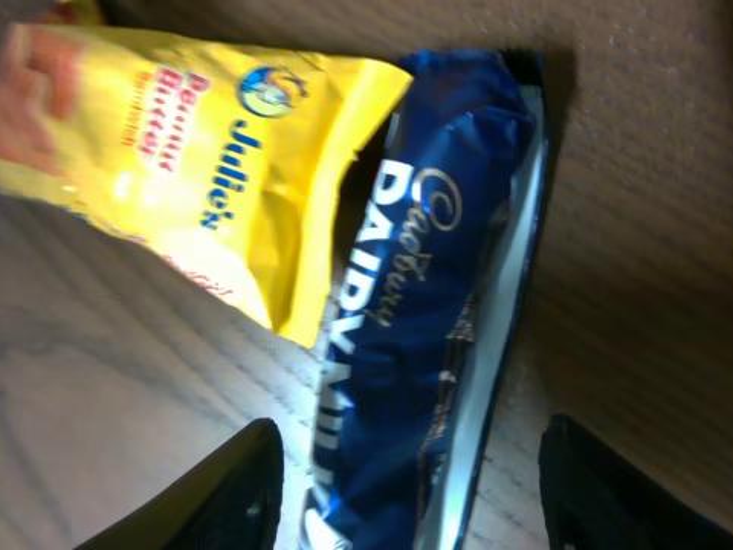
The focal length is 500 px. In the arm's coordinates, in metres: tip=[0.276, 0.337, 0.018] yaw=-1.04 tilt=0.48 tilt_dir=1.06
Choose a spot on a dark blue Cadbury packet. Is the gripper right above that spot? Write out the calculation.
Dark blue Cadbury packet: at (460, 136)
Spot straight below the gripper: (424, 432)
Offset right in the image ≈ 0.009 m
Offset up in the image ≈ 0.061 m
Image right, in the arm's axes = (cos(yaw), sin(yaw)) = (cos(-1.04), sin(-1.04)) = (0.506, -0.862)
Image up, in the arm's axes = (-sin(yaw), cos(yaw)) = (0.862, 0.506)
Move = offset right × image right + offset up × image up = 0.009 × (0.506, -0.862) + 0.061 × (0.862, 0.506) = (0.057, 0.023) m
Goal = tip + move = (0.276, 0.337) + (0.057, 0.023) = (0.333, 0.360) m
Distance to move = √(0.057² + 0.023²) = 0.061 m
Lined up (within 0.02 m)? 0.061 ≥ 0.02, so no
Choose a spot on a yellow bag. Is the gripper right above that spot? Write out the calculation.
Yellow bag: at (188, 138)
Spot straight below the gripper: (424, 432)
Offset right in the image ≈ -0.048 m
Offset up in the image ≈ 0.063 m
Image right, in the arm's axes = (cos(yaw), sin(yaw)) = (cos(-1.04), sin(-1.04)) = (0.506, -0.862)
Image up, in the arm's axes = (-sin(yaw), cos(yaw)) = (0.862, 0.506)
Move = offset right × image right + offset up × image up = -0.048 × (0.506, -0.862) + 0.063 × (0.862, 0.506) = (0.030, 0.073) m
Goal = tip + move = (0.276, 0.337) + (0.030, 0.073) = (0.306, 0.410) m
Distance to move = √(0.030² + 0.073²) = 0.079 m
Lined up (within 0.02 m)? 0.079 ≥ 0.02, so no
